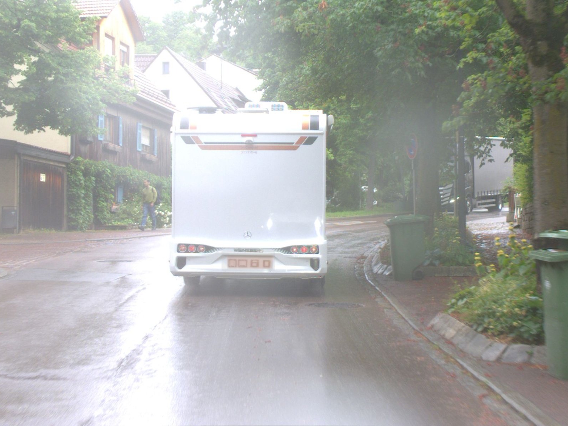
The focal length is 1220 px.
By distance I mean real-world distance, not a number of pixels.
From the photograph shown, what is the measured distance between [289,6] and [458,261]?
519 cm

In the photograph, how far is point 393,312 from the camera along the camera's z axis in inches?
596

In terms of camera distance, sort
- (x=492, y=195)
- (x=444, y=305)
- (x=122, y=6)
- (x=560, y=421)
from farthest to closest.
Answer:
(x=492, y=195)
(x=122, y=6)
(x=444, y=305)
(x=560, y=421)

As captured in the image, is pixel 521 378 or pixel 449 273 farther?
pixel 449 273

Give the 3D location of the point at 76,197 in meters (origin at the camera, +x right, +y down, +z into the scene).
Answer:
(-7.25, -0.54, 42.28)

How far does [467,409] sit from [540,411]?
50 centimetres

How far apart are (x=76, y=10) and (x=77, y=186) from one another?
9789mm

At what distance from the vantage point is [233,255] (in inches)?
664

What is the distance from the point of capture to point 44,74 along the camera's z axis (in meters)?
37.3

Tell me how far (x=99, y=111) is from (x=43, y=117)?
1.99 meters

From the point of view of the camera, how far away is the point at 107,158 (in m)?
44.2

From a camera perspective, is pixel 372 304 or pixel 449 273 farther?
pixel 449 273

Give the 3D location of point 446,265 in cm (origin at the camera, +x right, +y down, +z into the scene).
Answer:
(280, 90, 2098)

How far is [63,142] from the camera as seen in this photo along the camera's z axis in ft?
140

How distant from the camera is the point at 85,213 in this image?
4241cm

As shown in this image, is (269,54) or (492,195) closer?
(269,54)

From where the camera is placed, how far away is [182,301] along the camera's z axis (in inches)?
660

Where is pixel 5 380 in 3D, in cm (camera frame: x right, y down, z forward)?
(-225, 135, 979)

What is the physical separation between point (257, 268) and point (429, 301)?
2.40 metres

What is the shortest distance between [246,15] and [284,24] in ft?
7.49

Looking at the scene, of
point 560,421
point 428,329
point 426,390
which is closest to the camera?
point 560,421

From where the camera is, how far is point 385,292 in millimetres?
18552

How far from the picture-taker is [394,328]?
43.7 ft
